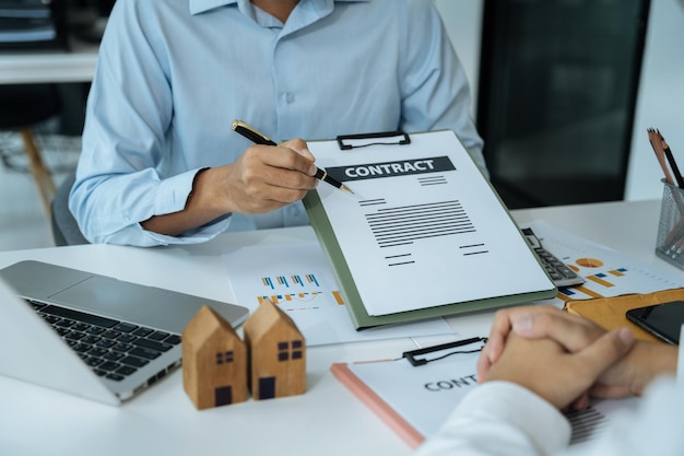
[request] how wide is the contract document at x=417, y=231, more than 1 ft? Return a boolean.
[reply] false
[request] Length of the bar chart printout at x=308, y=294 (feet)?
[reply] 0.9 ft
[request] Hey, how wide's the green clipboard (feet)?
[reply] 0.8 ft
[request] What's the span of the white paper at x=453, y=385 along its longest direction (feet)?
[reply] 0.9 ft
